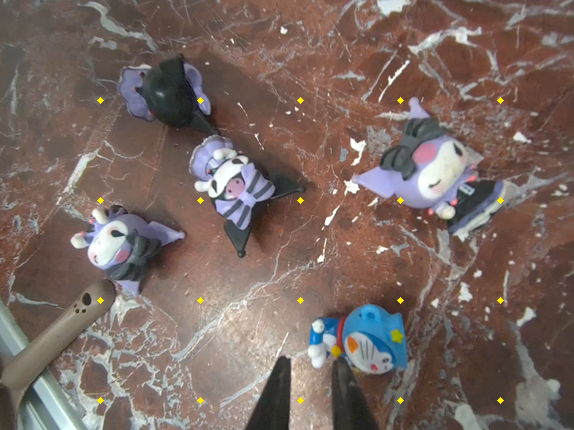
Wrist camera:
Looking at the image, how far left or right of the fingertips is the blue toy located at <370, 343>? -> Right 2.9 cm.
